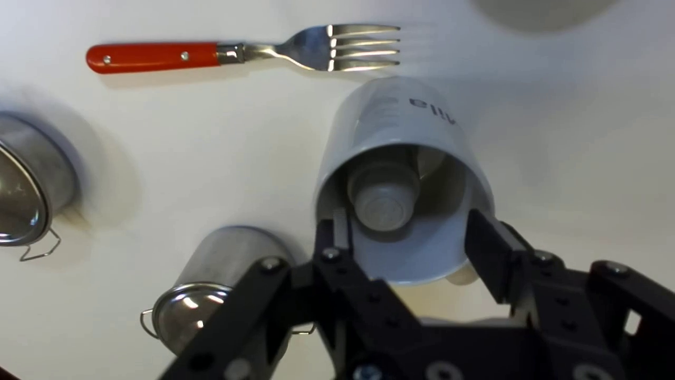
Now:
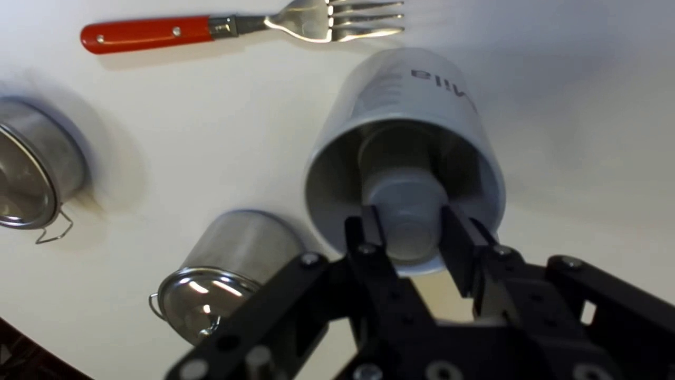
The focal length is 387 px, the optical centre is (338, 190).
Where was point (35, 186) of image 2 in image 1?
[26, 201]
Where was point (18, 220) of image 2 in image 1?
[6, 237]
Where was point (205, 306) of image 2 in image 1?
[199, 322]
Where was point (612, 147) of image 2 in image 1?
[577, 171]
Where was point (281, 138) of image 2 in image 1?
[278, 158]
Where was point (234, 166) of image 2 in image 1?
[230, 184]
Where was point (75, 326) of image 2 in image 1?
[47, 348]
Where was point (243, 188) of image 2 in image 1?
[238, 205]
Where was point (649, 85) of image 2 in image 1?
[608, 118]
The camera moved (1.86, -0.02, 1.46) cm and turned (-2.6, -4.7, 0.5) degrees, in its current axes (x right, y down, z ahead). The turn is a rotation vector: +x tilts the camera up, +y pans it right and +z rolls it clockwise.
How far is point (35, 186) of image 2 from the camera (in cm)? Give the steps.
In image 1: (26, 201)
Lens distortion: small
Corrected for the turn = (26, 201) rotated by (2.6, 4.7, -0.5) degrees = (75, 186)
Shift in x = 75 - 35 = 40 px
Pixels from centre = 75 - 338 = -263 px
Depth = (focal length · move right - pixels from centre · move ahead) / shift = (387 · 1.86 - (-263) · 1.46) / 40 = (719.82 - (-383.98)) / 40 = 1103.8 / 40 = 27.6 cm
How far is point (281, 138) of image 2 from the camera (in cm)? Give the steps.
In image 1: (278, 158)
Lens distortion: small
Corrected for the turn = (278, 158) rotated by (2.6, 4.7, -0.5) degrees = (310, 141)
Shift in x = 310 - 281 = 29 px
Pixels from centre = 310 - 338 = -28 px
Depth = (focal length · move right - pixels from centre · move ahead) / shift = (387 · 1.86 - (-28) · 1.46) / 29 = (719.82 - (-40.88)) / 29 = 760.7 / 29 = 26.2 cm
